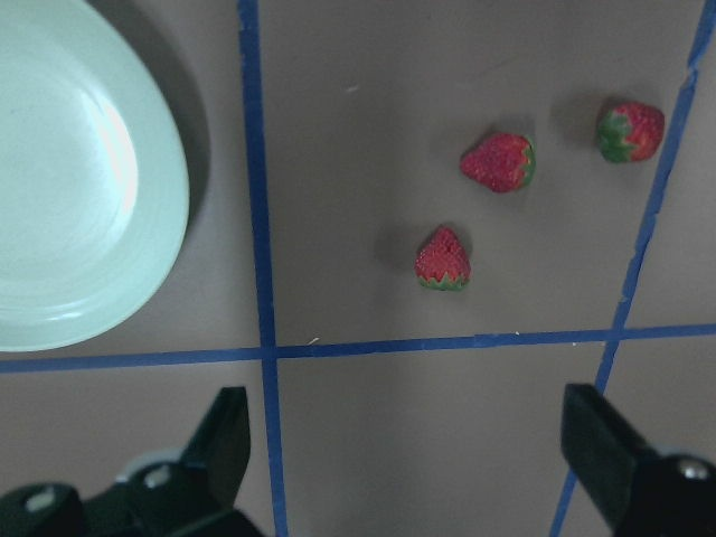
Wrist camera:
Relative to the gripper's current aim, how far over and up or down is the strawberry at (441,263), in mm? Tell me briefly. -> Roughly 27 millimeters right and 13 millimeters up.
If the gripper moves 60 millimeters in the direction it points, is it still short of the strawberry at (441,263), or not? Return a boolean. -> True
